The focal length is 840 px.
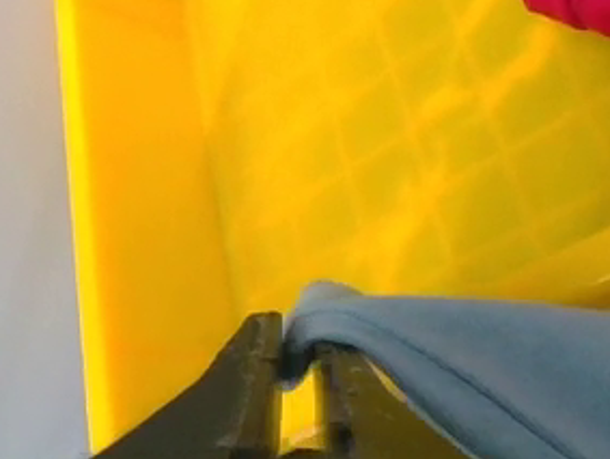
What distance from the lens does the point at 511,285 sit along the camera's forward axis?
173mm

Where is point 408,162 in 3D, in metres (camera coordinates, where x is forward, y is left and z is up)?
(0.272, -0.033, 0.022)

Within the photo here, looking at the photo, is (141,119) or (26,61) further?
(26,61)

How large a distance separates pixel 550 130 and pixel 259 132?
0.121 meters

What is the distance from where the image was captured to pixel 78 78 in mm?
307

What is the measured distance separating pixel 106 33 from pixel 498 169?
168mm

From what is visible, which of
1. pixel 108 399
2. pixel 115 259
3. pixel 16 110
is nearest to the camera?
pixel 108 399

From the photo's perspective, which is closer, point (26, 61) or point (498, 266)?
point (498, 266)

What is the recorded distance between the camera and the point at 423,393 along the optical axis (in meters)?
0.143

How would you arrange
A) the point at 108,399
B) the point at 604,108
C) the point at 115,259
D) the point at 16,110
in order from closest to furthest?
the point at 604,108 < the point at 108,399 < the point at 115,259 < the point at 16,110

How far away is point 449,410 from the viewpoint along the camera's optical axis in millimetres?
145

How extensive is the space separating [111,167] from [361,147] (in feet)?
0.290

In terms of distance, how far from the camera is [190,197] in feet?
1.050

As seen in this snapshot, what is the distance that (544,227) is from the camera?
0.235 meters

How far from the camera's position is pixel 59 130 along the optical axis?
359 mm

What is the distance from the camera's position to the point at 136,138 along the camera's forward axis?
313mm

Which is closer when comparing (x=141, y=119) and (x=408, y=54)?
(x=408, y=54)

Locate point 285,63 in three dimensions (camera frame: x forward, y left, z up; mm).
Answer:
(322, 7, 63)

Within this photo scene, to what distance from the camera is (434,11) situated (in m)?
0.280

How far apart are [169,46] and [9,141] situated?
0.251 ft

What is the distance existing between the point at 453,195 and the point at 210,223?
0.341 feet

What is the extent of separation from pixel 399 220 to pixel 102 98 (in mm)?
122

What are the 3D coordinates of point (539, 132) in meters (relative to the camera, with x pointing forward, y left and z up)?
(0.242, -0.068, 0.028)
